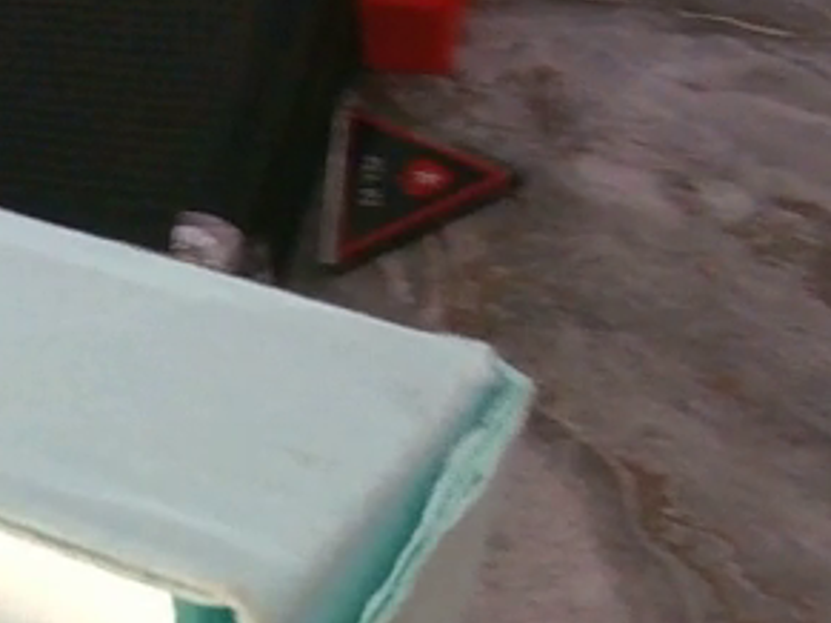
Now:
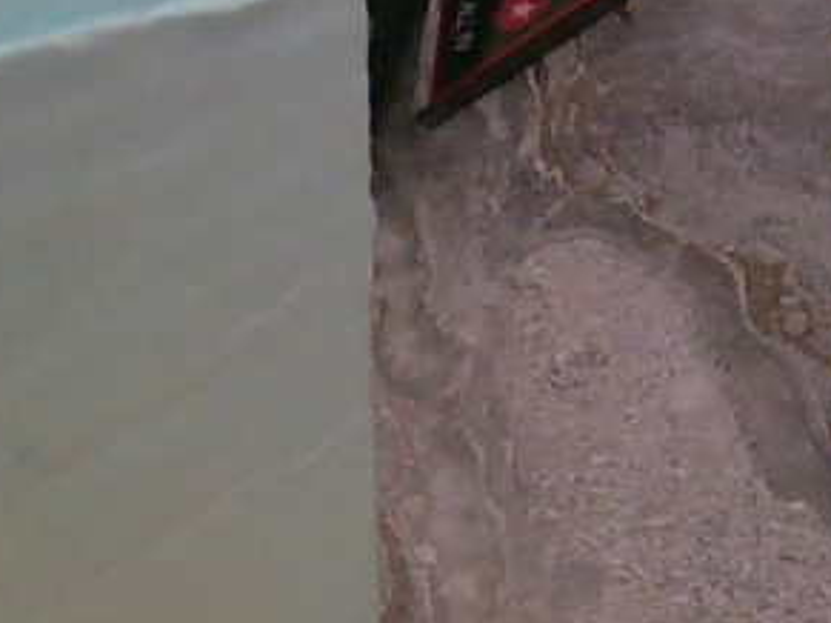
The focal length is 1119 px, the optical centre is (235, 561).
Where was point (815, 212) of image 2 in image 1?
[690, 432]
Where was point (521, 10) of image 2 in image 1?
[426, 177]
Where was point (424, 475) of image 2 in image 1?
out of view
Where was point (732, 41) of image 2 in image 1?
[616, 251]
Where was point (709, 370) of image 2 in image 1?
[603, 567]
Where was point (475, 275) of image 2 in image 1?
hidden
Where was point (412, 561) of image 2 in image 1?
out of view
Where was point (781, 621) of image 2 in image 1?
out of view
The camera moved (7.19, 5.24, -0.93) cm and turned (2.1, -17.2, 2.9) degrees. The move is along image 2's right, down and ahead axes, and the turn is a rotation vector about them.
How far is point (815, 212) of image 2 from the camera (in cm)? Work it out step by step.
In image 1: (690, 432)
Lens distortion: small
With the camera's turn undone = (690, 432) rotated by (-2.1, 17.2, -2.9) degrees = (1140, 416)
Disparity in x = 1140 - 815 = 325 px
Pixels from centre = 1140 - 235 = 905 px
Depth = (focal length * move right - pixels from centre * move ahead) / disparity = (1119 * 7.19 - 905 * (-0.93)) / 325 = (8045.61 - (-841.65)) / 325 = 8887.26 / 325 = 27.3 cm
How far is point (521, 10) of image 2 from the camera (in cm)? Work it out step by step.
In image 1: (426, 177)
Lens distortion: small
With the camera's turn undone = (426, 177) rotated by (-2.1, 17.2, -2.9) degrees = (776, 167)
Disparity in x = 776 - 521 = 255 px
Pixels from centre = 776 - 235 = 541 px
Depth = (focal length * move right - pixels from centre * move ahead) / disparity = (1119 * 7.19 - 541 * (-0.93)) / 255 = (8045.61 - (-503.13)) / 255 = 8548.74 / 255 = 33.5 cm
